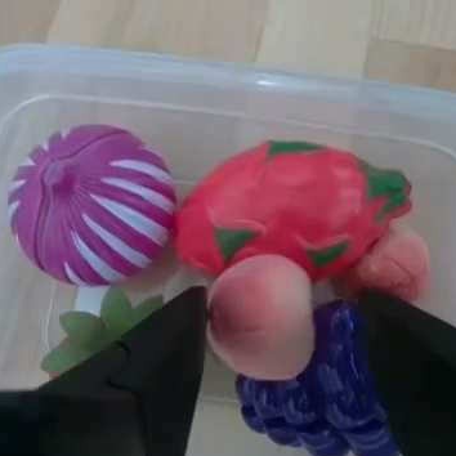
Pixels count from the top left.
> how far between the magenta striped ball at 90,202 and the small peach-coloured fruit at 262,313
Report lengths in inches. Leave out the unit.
2.4
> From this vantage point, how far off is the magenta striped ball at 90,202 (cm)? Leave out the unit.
12.4
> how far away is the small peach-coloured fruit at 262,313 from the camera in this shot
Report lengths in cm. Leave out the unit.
10.5
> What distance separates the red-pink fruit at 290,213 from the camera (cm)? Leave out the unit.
11.8
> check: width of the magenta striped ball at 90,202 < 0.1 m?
yep
